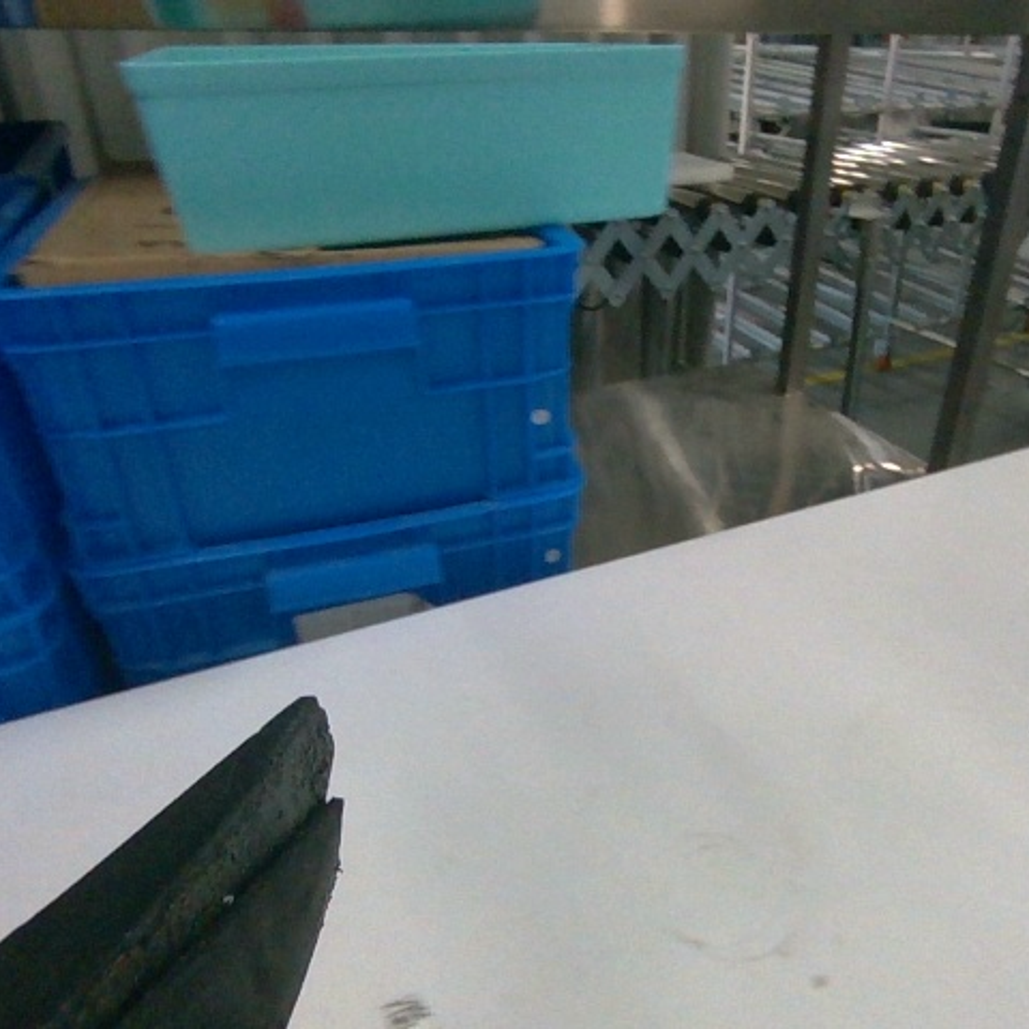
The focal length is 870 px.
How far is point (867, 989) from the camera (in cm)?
34.5
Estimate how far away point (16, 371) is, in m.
0.440
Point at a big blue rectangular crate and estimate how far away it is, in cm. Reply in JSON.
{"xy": [217, 408], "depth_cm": 48.2}
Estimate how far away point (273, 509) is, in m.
0.523
